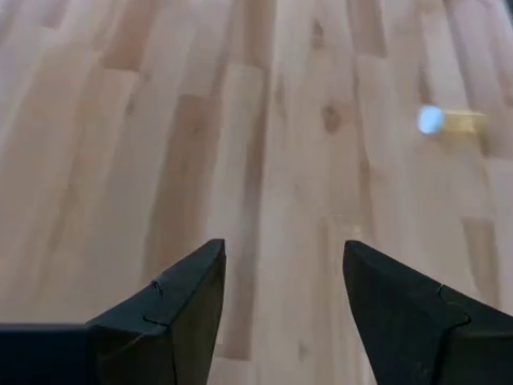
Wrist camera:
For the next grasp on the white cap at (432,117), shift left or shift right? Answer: Right for the white cap at (432,117).
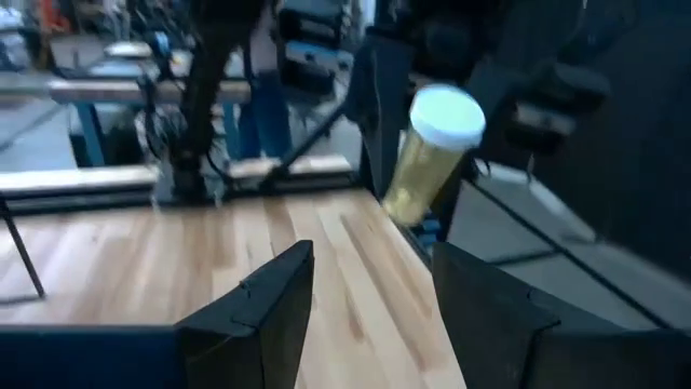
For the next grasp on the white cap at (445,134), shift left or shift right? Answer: Right for the white cap at (445,134).
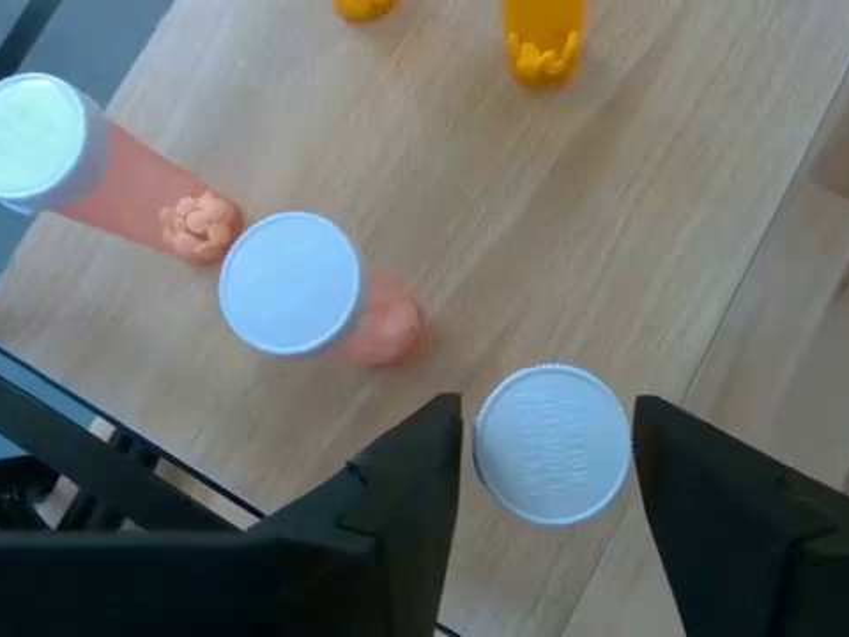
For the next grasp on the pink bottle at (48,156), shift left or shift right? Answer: Left for the pink bottle at (48,156).
